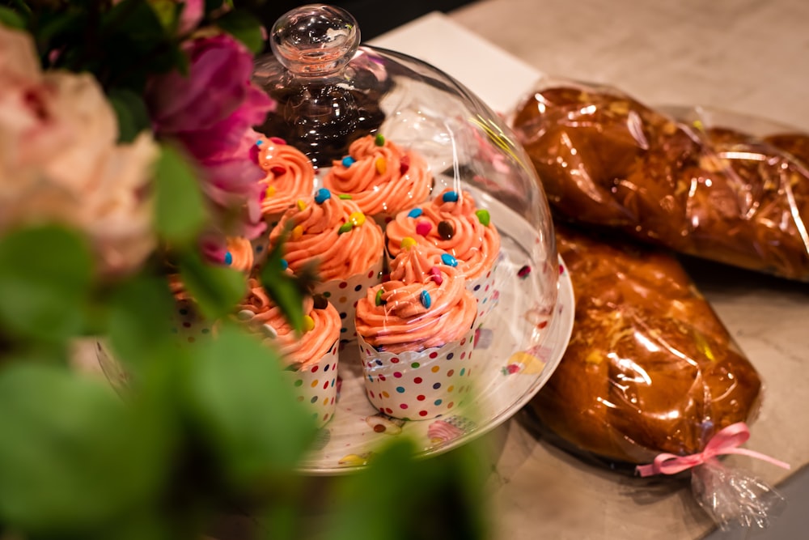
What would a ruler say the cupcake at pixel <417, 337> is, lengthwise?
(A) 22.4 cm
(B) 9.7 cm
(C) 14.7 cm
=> B
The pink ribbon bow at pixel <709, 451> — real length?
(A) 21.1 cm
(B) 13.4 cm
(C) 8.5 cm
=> C
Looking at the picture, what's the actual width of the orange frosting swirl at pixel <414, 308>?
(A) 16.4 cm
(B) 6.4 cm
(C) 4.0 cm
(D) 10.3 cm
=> B
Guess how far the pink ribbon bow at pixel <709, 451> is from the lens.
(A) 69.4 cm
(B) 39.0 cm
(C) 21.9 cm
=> A
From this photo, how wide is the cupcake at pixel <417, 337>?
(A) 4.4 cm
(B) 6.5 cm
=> B
